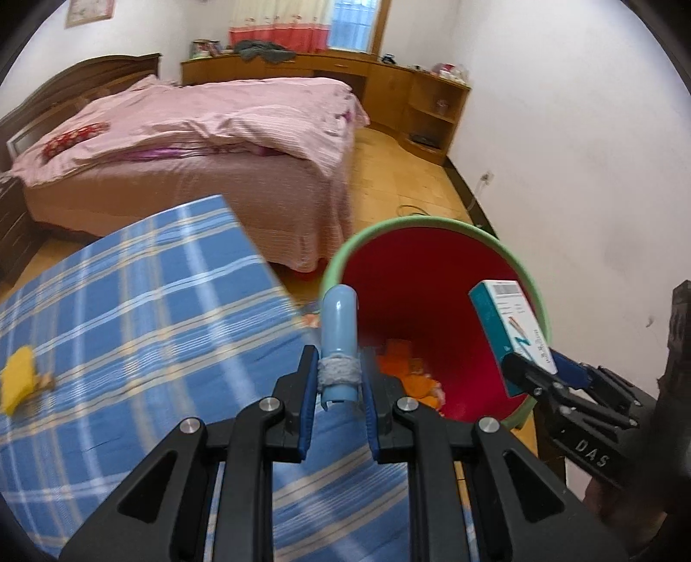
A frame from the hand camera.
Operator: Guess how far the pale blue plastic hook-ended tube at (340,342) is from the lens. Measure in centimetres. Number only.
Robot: 11.6
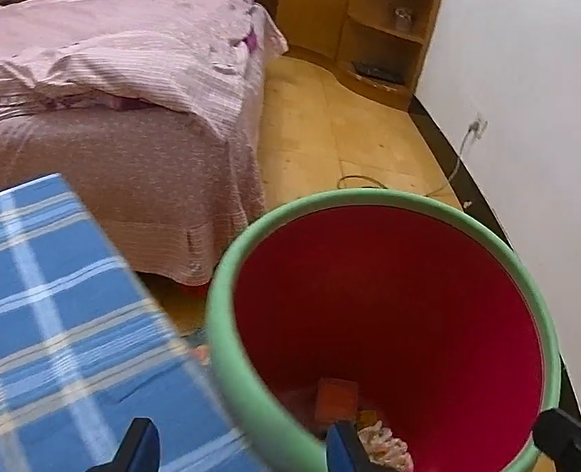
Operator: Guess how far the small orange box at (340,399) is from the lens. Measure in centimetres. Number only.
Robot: 41.5
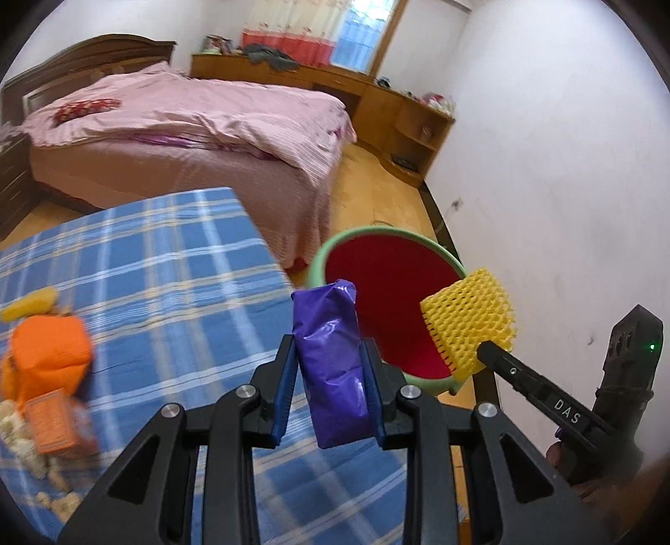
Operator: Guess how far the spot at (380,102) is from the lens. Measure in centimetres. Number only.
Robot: 230.5
